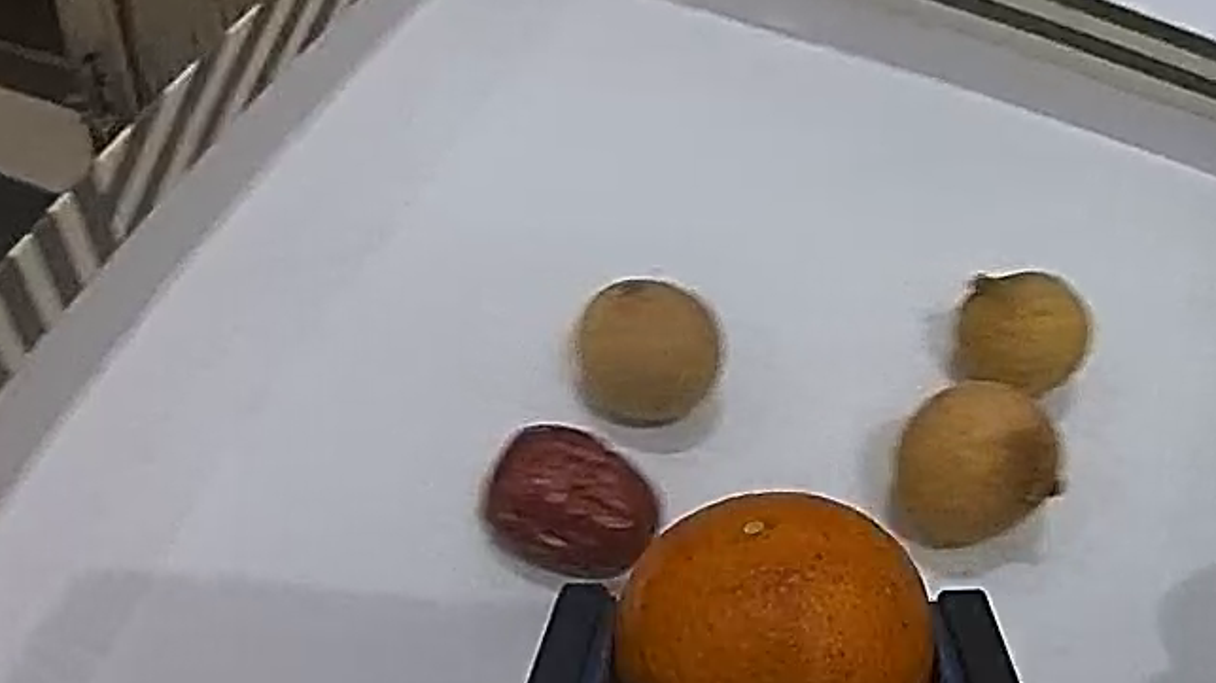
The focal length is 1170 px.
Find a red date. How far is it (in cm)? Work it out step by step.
Pixel: (566, 502)
Edges: (537, 565), (605, 443)
Apparent span = √((605 − 537)² + (565 − 443)²) = 140 px
Physical span ≈ 2.1 cm
Depth = focal length × physical span ÷ apparent span = 1170 × 2.1 ÷ 140 = 17.6 cm
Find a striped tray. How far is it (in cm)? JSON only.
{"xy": [1163, 101], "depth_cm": 27.1}
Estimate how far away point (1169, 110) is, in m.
0.272
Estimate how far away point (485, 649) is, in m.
0.171
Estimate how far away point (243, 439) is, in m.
0.186
